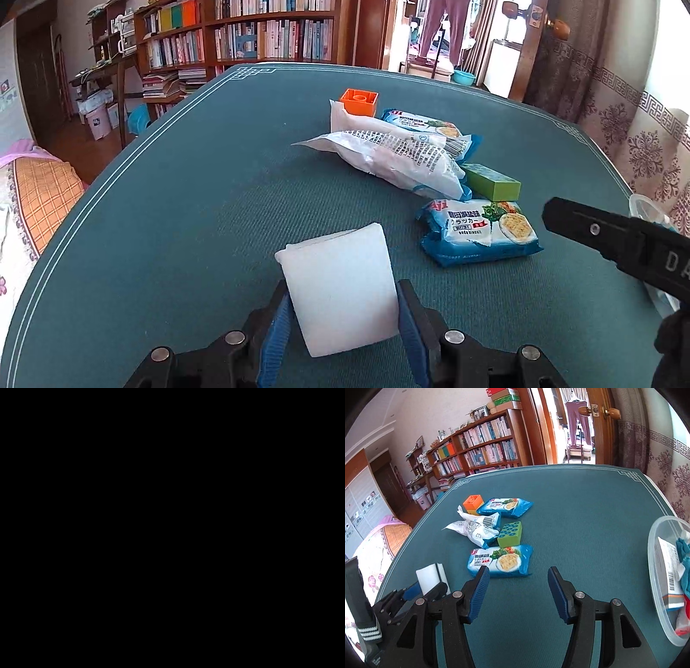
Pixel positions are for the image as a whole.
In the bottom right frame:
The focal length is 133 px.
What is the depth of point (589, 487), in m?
0.272
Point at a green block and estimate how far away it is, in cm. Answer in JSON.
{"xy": [511, 534], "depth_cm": 18.4}
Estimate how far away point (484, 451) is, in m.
1.201
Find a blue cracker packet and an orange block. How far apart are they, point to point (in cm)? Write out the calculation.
Blue cracker packet: at (500, 560), depth: about 17.5 cm
Orange block: at (473, 502), depth: about 26.7 cm
Difference across the image: about 12.5 cm
Depth difference = 26.7 - 17.5 = 9.2 cm
Straight-line distance = sqrt(difference across the image^2 + depth difference^2) = sqrt(12.5^2 + 9.2^2) = 15.5 cm
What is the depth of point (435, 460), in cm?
160.4
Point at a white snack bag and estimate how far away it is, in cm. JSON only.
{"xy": [474, 530], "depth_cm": 20.0}
